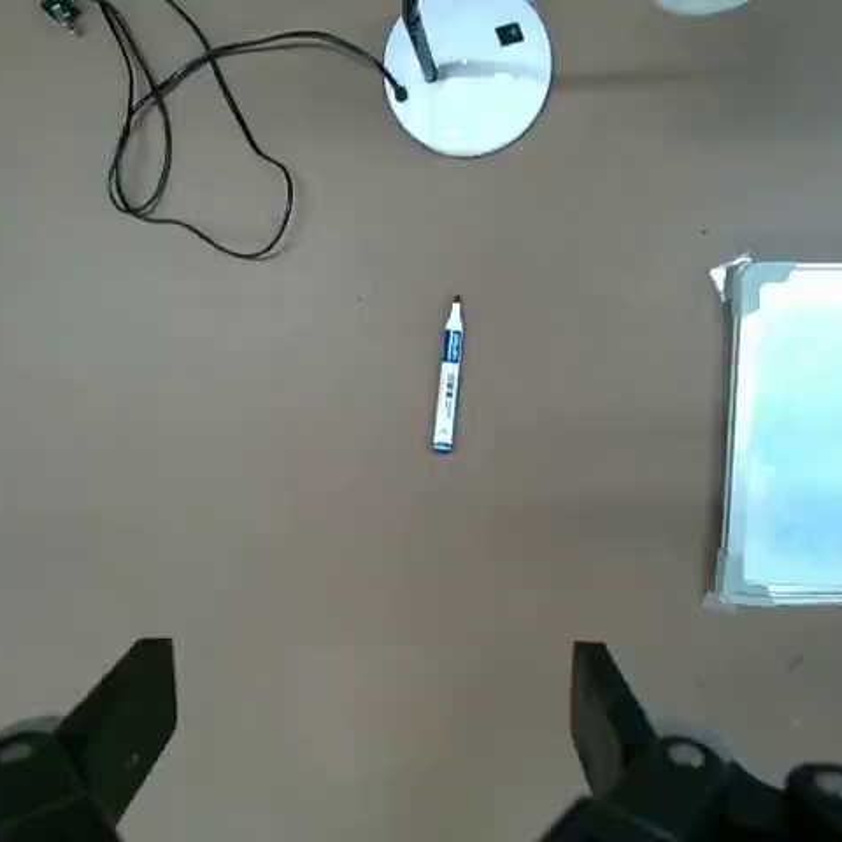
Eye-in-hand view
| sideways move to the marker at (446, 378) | Right by 29 millimetres |
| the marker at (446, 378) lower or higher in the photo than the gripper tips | Higher |
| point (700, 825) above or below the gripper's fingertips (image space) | Below |
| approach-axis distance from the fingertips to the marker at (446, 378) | 442 millimetres |
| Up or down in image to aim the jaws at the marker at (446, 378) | Up |
